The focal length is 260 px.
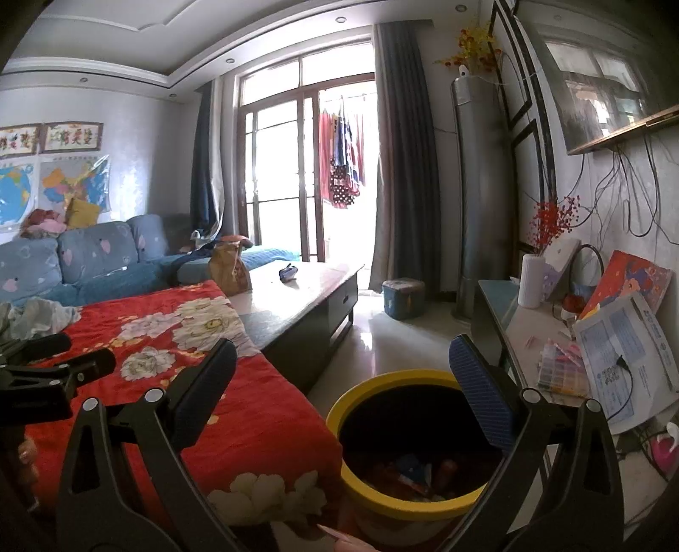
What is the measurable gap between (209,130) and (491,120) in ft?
9.43

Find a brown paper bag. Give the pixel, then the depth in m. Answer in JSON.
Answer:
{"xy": [229, 268], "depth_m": 1.154}

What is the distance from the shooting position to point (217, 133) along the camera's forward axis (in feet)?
8.34

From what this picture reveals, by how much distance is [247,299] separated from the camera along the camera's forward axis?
112.4cm

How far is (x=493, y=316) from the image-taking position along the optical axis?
800 millimetres

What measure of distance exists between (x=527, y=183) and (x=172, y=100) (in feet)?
13.91

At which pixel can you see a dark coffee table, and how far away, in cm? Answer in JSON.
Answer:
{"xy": [306, 297], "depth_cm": 115.2}

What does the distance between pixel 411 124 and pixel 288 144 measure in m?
1.38

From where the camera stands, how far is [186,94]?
2.55 meters

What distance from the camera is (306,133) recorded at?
8.090 feet

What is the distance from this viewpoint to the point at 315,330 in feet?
3.59

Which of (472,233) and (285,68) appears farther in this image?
(285,68)

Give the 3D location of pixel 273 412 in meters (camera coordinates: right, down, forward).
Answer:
(-0.072, 0.155, 0.249)

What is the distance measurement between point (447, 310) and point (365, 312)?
0.66 m

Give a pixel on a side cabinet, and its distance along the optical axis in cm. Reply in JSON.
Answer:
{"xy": [525, 327], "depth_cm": 66.4}

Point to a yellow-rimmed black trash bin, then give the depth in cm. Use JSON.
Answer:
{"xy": [408, 442], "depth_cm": 40.6}

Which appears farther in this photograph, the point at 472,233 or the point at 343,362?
the point at 472,233

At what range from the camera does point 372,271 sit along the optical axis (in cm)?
220.0

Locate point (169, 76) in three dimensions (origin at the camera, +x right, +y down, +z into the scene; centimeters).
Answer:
(-206.4, -234.6, 198.3)

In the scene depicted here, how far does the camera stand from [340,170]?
293.1cm
